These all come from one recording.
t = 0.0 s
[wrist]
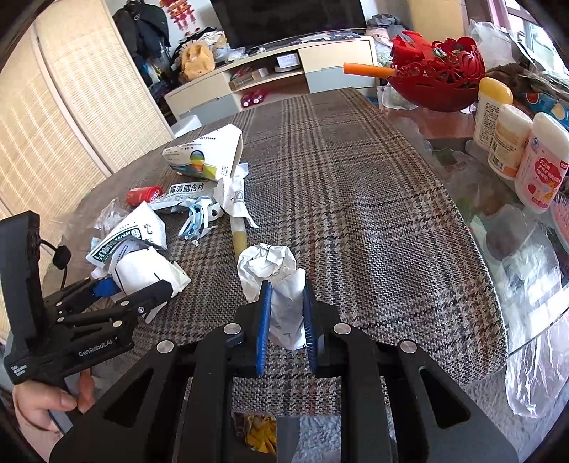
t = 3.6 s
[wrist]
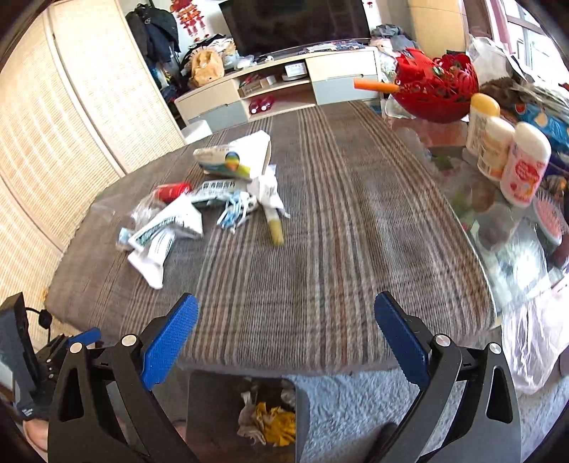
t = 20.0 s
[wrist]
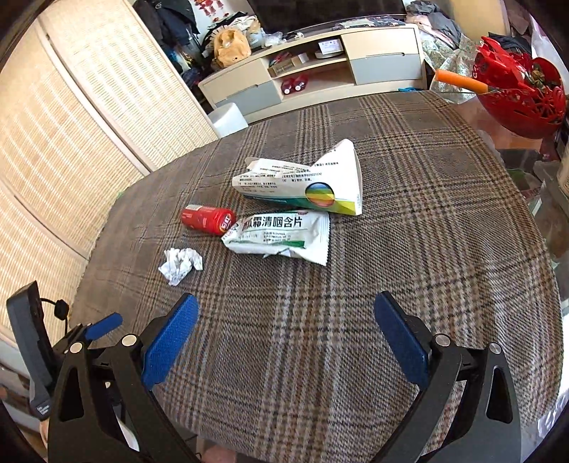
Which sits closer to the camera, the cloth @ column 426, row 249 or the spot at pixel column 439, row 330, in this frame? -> The spot at pixel column 439, row 330
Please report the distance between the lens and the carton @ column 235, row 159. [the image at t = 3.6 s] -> 28.1 centimetres
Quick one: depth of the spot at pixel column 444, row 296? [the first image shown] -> 11.9 centimetres
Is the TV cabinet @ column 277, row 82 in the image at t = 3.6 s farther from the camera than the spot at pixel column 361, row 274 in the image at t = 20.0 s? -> Yes
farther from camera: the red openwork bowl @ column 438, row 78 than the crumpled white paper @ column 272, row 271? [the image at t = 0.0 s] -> Yes
